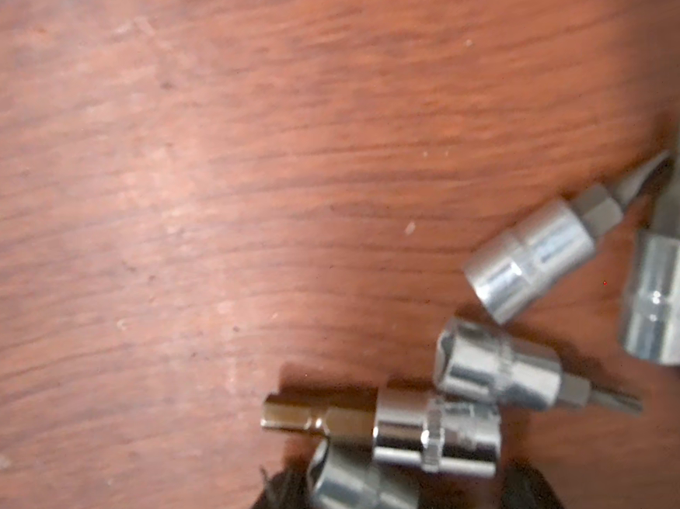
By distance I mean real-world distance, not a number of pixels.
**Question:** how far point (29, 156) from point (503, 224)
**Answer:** 7.3 centimetres

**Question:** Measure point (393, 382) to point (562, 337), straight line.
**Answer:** 2.9 centimetres

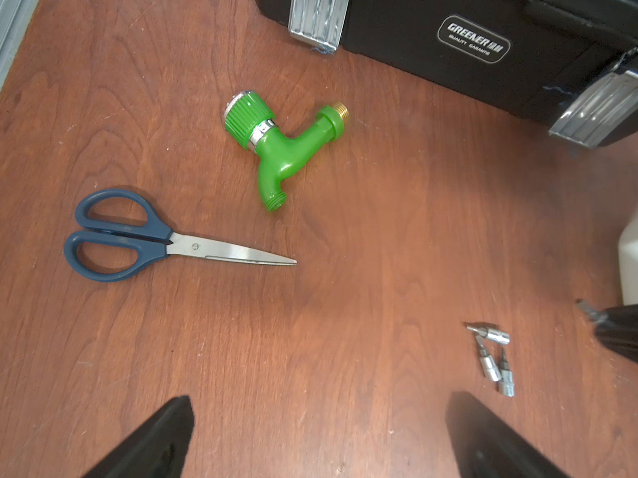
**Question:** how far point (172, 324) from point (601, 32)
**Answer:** 36.3 centimetres

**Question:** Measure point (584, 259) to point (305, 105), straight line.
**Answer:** 30.1 centimetres

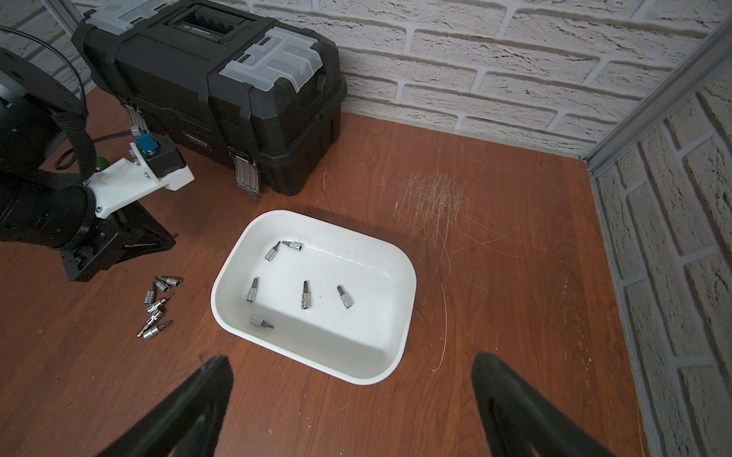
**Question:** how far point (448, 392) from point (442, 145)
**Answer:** 41.7 centimetres

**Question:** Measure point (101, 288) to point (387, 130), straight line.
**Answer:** 55.6 centimetres

